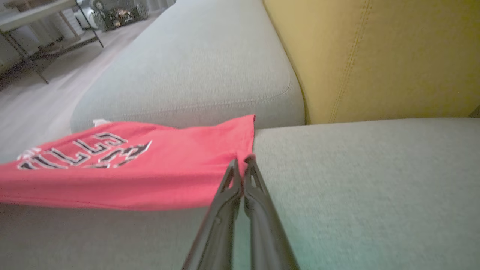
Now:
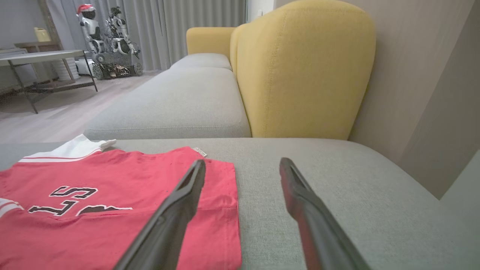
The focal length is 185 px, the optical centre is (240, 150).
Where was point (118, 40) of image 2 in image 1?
out of view
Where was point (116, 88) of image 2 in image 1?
[122, 40]
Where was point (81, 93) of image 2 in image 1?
[87, 51]
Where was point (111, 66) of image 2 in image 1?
[113, 13]
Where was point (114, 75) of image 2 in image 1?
[118, 24]
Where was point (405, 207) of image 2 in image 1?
out of view
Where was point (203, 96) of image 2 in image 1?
[224, 43]
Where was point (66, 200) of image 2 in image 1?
out of view
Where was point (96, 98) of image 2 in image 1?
[104, 55]
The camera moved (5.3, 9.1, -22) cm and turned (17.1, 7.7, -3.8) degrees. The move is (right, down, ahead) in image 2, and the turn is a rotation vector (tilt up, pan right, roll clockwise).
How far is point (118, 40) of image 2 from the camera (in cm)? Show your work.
In image 1: out of view, so can't triangulate
Depth ≈ 276.7 cm
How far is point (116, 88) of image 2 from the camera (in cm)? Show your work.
In image 1: (122, 40)
Lens distortion: small
Corrected for the turn = (122, 40) rotated by (-17.1, -7.7, 3.8) degrees = (108, 91)
Parallax in x = 108 - 116 = -8 px, too small to triangulate
Depth ≈ 231.0 cm
